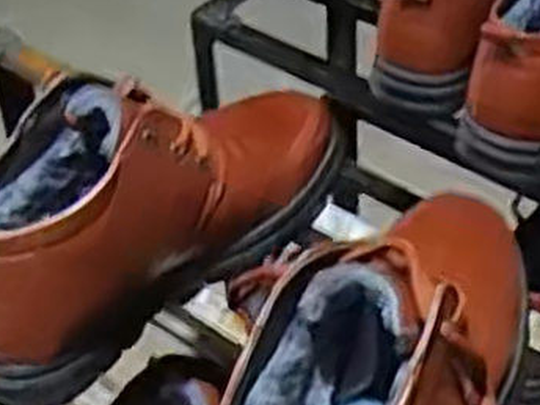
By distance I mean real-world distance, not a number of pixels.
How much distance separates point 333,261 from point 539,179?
0.379 metres

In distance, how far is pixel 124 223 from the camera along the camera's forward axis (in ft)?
1.916

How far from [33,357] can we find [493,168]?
42.8 centimetres

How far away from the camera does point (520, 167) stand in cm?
83.0

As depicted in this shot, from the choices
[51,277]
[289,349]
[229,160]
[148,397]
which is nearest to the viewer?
[289,349]

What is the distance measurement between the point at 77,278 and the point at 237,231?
12.4 cm

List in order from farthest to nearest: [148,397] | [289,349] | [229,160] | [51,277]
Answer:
[148,397] → [229,160] → [51,277] → [289,349]

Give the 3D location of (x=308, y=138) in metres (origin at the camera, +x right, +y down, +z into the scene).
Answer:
(0.025, -0.042, 0.684)

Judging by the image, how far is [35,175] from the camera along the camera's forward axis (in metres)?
0.607

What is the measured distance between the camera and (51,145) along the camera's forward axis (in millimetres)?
606

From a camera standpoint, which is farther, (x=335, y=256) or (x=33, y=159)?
(x=33, y=159)

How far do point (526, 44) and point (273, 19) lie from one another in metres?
1.270

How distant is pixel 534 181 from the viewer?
2.741 feet

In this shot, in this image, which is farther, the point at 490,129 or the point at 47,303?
the point at 490,129

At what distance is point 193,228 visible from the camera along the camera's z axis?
63.1 cm

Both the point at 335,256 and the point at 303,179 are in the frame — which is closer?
the point at 335,256

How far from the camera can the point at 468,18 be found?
0.825 meters

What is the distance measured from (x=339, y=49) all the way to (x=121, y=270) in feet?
2.290

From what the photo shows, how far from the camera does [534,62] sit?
0.759 meters

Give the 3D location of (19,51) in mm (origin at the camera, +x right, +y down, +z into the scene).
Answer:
(-209, -126, 851)

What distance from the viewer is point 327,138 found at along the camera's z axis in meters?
0.701

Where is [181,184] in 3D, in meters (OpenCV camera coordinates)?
(-0.052, -0.011, 0.608)

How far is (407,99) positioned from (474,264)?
0.299 metres
